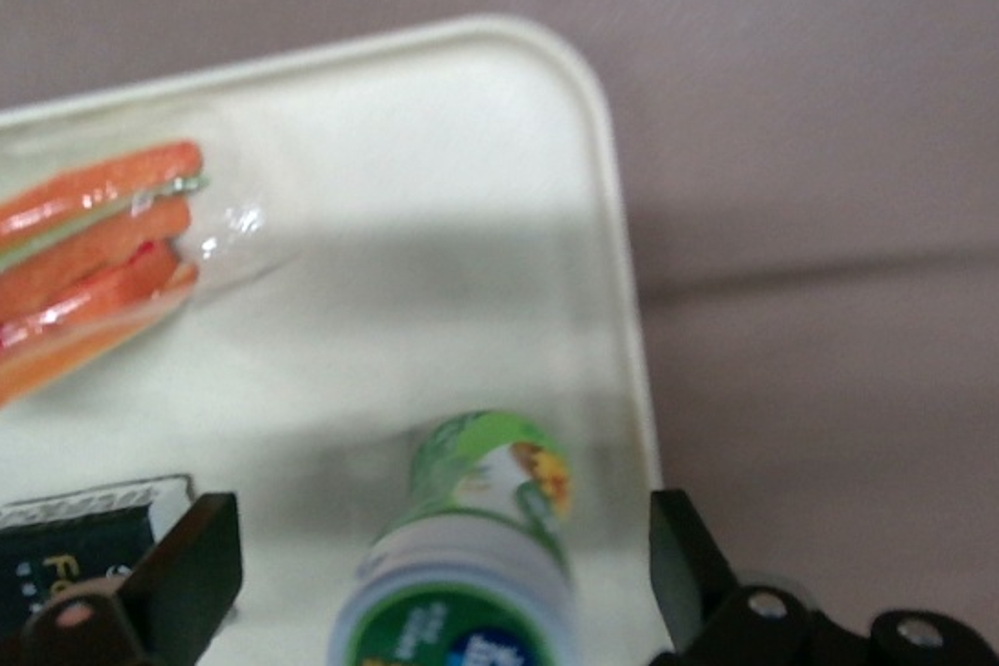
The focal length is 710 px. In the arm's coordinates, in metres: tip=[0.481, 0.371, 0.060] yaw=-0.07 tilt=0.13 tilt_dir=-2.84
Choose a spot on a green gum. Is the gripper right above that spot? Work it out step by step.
Green gum: at (473, 588)
Where the gripper would land: (491, 388)
Error right in the picture ≈ 0.007 m (measured in the arm's xy plane; from this camera angle, the point appears left of the landing spot)
Error up in the picture ≈ -0.012 m
Picture right, in the arm's axes = (cos(yaw), sin(yaw)) = (cos(-0.07), sin(-0.07)) = (0.998, -0.070)
Picture up, in the arm's axes = (-sin(yaw), cos(yaw)) = (0.070, 0.998)
Move = error right × picture right + error up × picture up = 0.007 × (0.998, -0.070) + (-0.012) × (0.070, 0.998) = (0.006, -0.012) m
New position = tip + move = (0.481, 0.371) + (0.006, -0.012) = (0.487, 0.359) m
Length of the move = √(0.006² + (-0.012)²) = 0.013 m
Lined up (within 0.02 m)? 0.013 < 0.02, so yes
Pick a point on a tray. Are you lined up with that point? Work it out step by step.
Tray: at (607, 182)
Where the gripper would land: (491, 388)
Error right in the picture ≈ 0.035 m
Error up in the picture ≈ 0.064 m
Picture right, in the arm's axes = (cos(yaw), sin(yaw)) = (cos(-0.07), sin(-0.07)) = (0.998, -0.070)
Picture up, in the arm's axes = (-sin(yaw), cos(yaw)) = (0.070, 0.998)
Move = error right × picture right + error up × picture up = 0.035 × (0.998, -0.070) + 0.064 × (0.070, 0.998) = (0.039, 0.061) m
New position = tip + move = (0.481, 0.371) + (0.039, 0.061) = (0.520, 0.432) m
Length of the move = √(0.039² + 0.061²) = 0.072 m
Lined up (within 0.02 m)? 0.072 ≥ 0.02, so no
